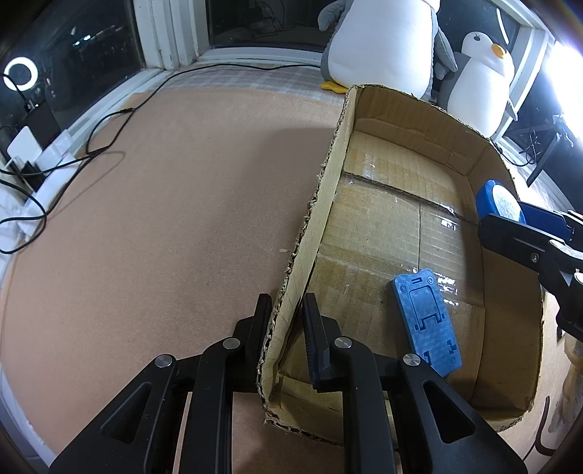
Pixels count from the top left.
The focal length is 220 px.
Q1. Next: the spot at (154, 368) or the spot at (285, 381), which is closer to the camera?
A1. Of the two, the spot at (154, 368) and the spot at (285, 381), the one nearest the camera is the spot at (154, 368).

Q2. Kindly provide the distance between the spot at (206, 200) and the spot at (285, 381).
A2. A string stretched from the spot at (206, 200) to the spot at (285, 381) would measure 0.142 m.

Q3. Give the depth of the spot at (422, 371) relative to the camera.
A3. Looking through the camera, the spot at (422, 371) is about 0.058 m away.

